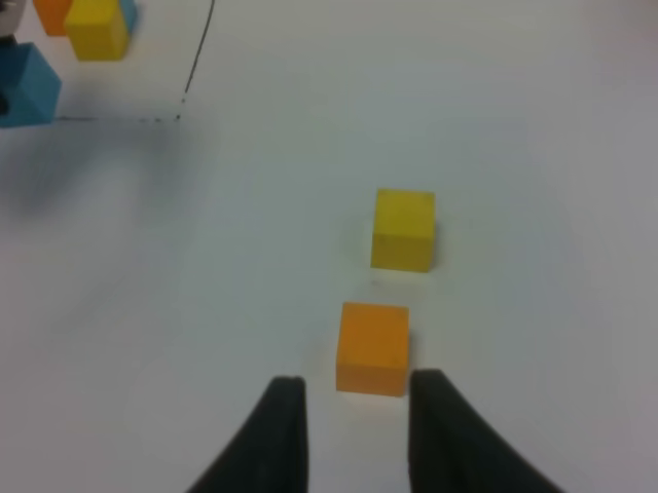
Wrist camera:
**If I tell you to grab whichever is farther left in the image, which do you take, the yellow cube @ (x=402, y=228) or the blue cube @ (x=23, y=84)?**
The blue cube.

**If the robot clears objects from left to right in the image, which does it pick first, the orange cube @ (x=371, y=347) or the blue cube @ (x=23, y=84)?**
The blue cube.

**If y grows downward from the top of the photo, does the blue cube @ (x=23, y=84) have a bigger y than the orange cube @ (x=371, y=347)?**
No.

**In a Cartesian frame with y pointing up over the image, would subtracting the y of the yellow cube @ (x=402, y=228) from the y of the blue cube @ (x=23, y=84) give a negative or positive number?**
Positive.

